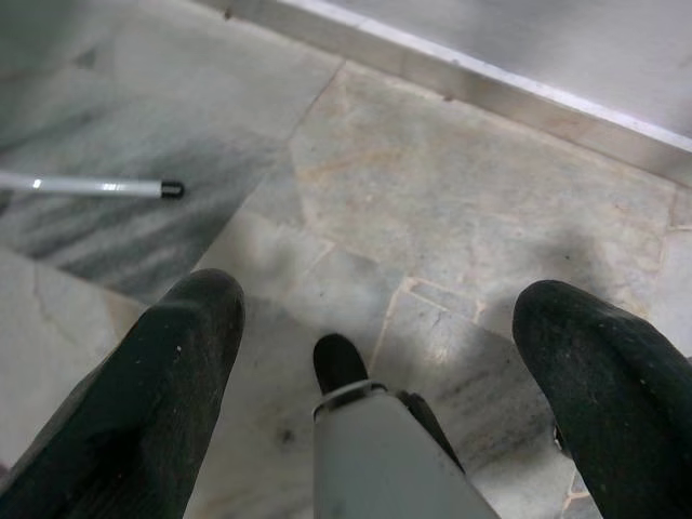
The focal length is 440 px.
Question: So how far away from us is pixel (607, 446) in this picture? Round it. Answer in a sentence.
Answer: The depth of pixel (607, 446) is 0.07 m.

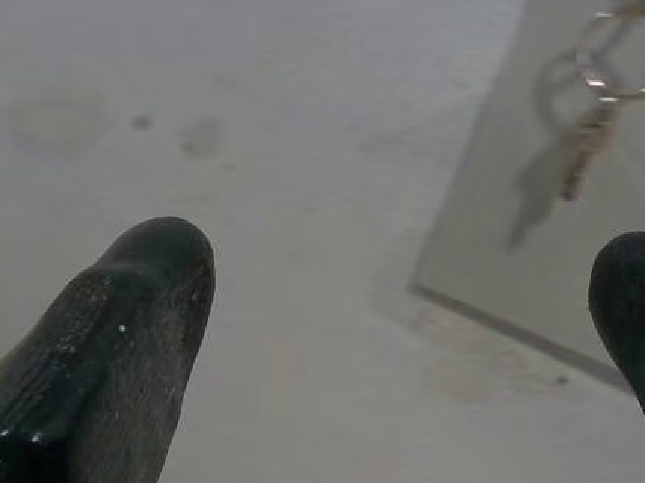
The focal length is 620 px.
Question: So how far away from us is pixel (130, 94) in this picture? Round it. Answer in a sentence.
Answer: The depth of pixel (130, 94) is 0.35 m.

